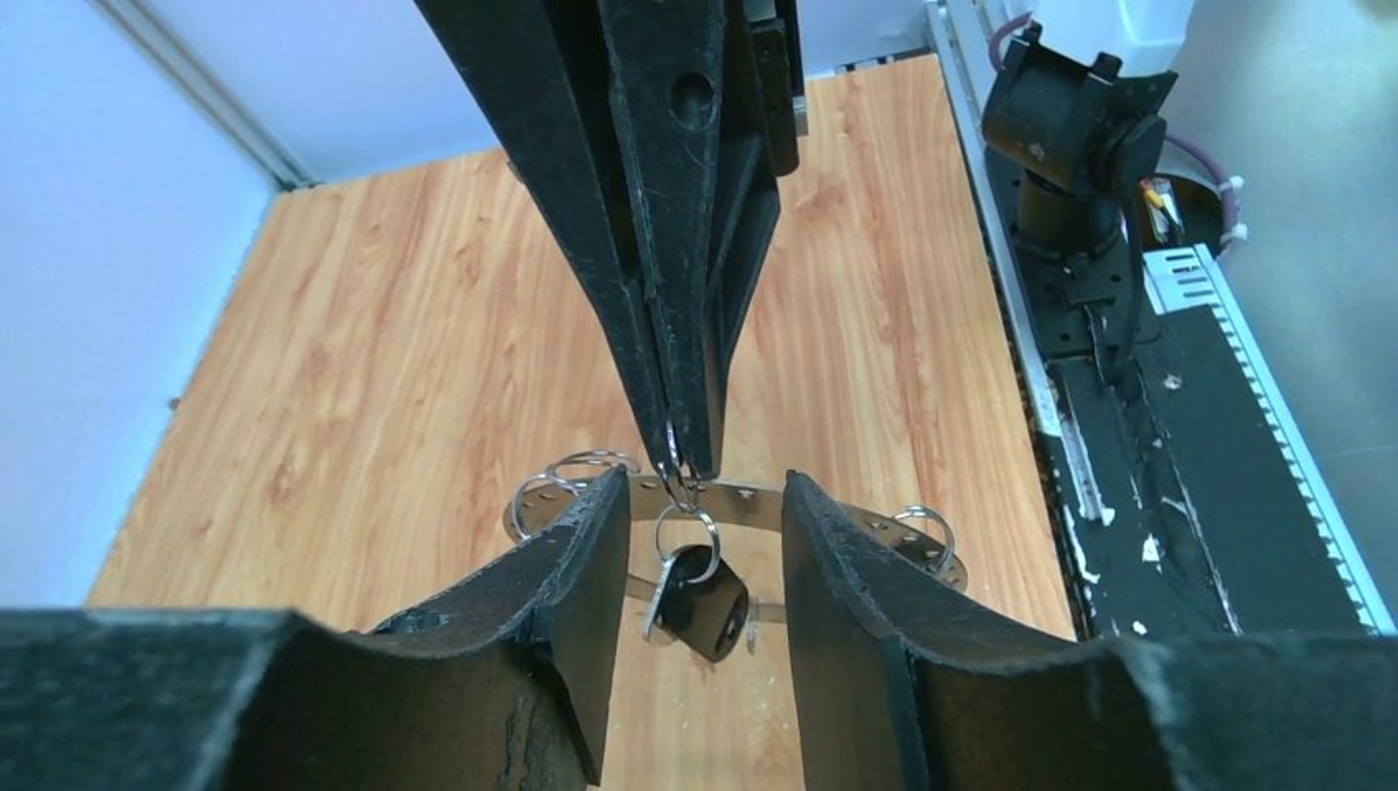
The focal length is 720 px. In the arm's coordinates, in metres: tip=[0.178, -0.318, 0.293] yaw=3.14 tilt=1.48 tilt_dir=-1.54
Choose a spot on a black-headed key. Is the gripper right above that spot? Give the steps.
Black-headed key: at (696, 613)
Where the gripper would land: (858, 715)
Error right in the picture ≈ -0.011 m
Error up in the picture ≈ -0.018 m (measured parallel to the ground, though from here the point appears above the landing spot)
Picture right, in the arm's axes = (cos(yaw), sin(yaw)) = (cos(3.14), sin(3.14)) = (-1.000, 0.002)
Picture up, in the arm's axes = (-sin(yaw), cos(yaw)) = (-0.002, -1.000)
Move = error right * picture right + error up * picture up = -0.011 * (-1.000, 0.002) + (-0.018) * (-0.002, -1.000) = (0.011, 0.018) m
Target = tip + move = (0.178, -0.318) + (0.011, 0.018) = (0.189, -0.300) m
Length of the move = sqrt(0.011^2 + 0.018^2) = 0.021 m
Lined up (within 0.02 m)? 0.021 >= 0.02, so no
